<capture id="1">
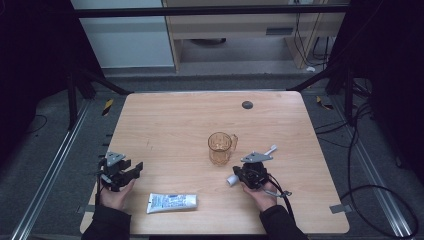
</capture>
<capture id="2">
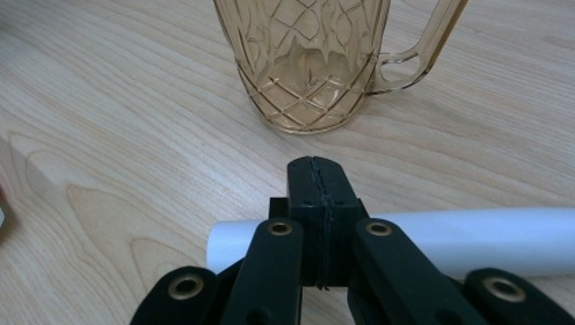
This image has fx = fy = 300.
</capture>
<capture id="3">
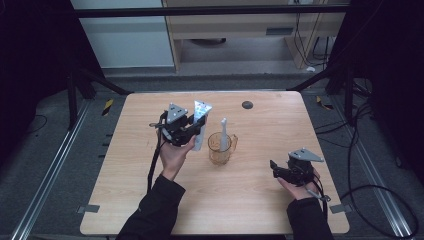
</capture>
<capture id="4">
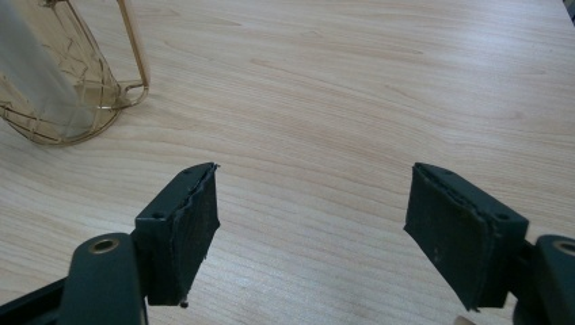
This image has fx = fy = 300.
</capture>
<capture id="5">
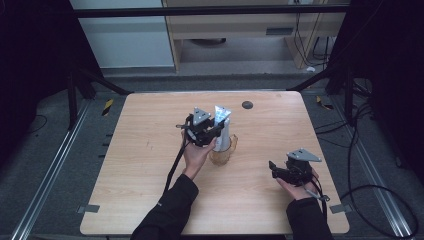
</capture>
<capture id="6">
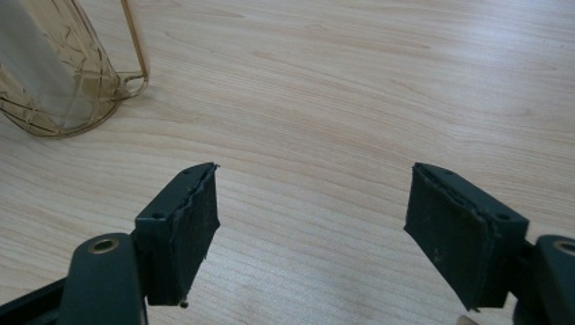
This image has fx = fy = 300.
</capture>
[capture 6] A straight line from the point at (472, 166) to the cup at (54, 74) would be 10.0 inches long.
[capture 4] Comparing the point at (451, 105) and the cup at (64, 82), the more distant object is the point at (451, 105).
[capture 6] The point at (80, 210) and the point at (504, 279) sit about 7.6 inches from each other.
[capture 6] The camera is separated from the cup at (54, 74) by 6.6 inches.
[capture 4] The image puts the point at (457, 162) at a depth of 7.4 inches.
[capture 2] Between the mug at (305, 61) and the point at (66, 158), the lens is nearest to the mug at (305, 61).
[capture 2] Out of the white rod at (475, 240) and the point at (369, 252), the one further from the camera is the white rod at (475, 240).
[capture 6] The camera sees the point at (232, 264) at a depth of 5.8 inches.
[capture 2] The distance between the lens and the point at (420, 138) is 5.8 inches.
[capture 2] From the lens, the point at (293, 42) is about 4.4 inches away.
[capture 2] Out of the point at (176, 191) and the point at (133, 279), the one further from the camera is the point at (176, 191).
